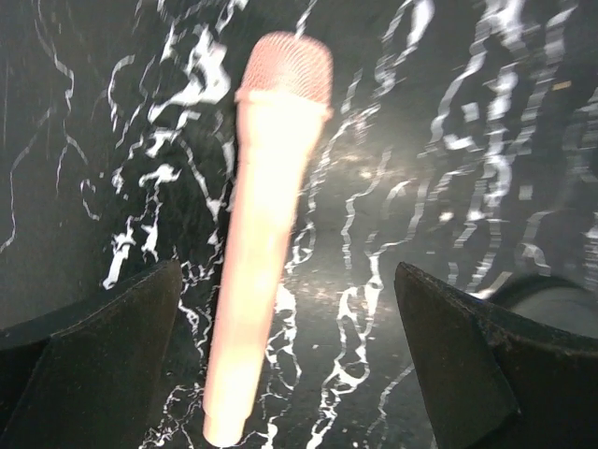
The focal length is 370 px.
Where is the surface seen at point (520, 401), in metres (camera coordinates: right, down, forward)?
(0.044, 0.033, 0.069)

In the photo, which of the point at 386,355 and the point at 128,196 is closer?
the point at 128,196

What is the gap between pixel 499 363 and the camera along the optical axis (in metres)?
0.076

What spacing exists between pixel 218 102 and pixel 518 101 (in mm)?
192

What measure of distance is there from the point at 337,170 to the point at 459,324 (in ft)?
0.483

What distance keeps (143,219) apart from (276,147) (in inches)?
3.67

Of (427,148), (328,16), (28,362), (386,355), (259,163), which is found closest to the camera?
(28,362)

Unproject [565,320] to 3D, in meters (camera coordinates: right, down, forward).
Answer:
(0.202, 0.068, 0.267)

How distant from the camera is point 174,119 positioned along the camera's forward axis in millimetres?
208

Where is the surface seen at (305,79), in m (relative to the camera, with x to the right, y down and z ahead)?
(0.006, -0.071, 0.175)

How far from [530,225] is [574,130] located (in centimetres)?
7.0

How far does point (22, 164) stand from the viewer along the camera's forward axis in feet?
0.660

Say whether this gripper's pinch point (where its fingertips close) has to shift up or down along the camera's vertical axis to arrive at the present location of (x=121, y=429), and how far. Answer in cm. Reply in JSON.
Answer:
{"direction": "down", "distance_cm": 3.7}

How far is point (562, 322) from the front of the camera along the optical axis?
0.267 meters

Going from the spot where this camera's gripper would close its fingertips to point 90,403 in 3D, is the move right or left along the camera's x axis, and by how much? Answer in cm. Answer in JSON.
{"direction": "left", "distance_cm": 4.5}

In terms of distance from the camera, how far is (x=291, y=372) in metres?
0.247

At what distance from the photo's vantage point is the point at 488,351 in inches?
3.16

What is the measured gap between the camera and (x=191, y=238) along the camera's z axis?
22.1cm

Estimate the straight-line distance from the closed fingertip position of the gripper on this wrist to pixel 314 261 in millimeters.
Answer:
88

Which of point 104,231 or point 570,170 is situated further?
point 570,170

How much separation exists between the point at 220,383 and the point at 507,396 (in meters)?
0.173

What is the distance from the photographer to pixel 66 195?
0.680 feet

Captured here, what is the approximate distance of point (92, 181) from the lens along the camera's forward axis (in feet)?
0.682

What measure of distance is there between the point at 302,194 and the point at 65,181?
13.6 centimetres

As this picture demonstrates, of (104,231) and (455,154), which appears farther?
(455,154)

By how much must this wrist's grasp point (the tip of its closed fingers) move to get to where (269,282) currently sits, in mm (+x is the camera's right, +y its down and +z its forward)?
(-11, 13, 56)

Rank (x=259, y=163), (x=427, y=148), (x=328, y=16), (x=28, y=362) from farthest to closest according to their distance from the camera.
(x=427, y=148), (x=328, y=16), (x=259, y=163), (x=28, y=362)
